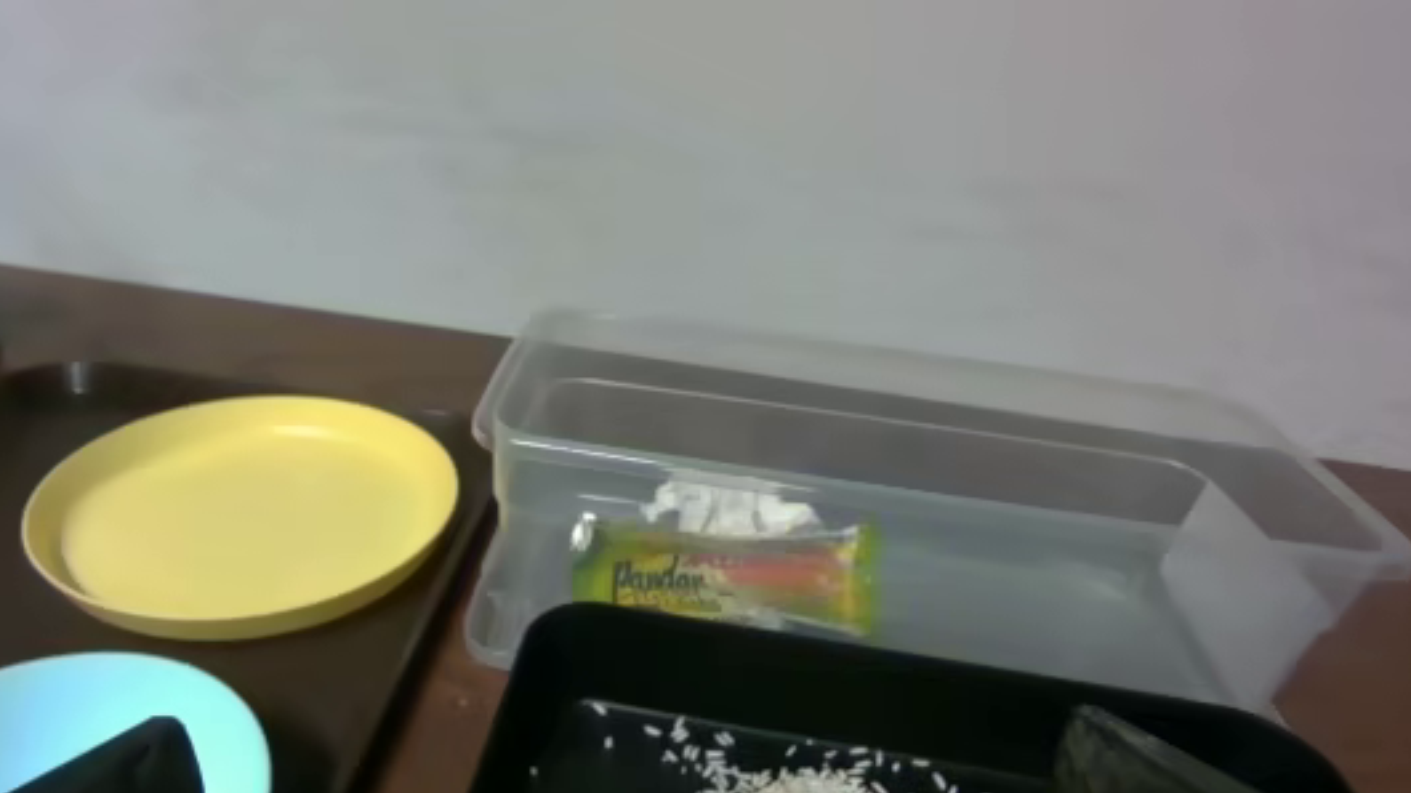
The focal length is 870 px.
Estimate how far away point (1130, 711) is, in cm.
28.7
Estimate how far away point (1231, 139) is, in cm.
48.3
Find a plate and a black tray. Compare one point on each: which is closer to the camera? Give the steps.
Plate: pixel (251, 509), depth ≈ 40.5 cm
Black tray: pixel (813, 695), depth ≈ 30.6 cm
Comparison: 30.6 < 40.5
Closer: black tray
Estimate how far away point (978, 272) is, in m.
0.544
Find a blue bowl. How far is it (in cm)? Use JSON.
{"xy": [3, 727], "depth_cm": 25.0}
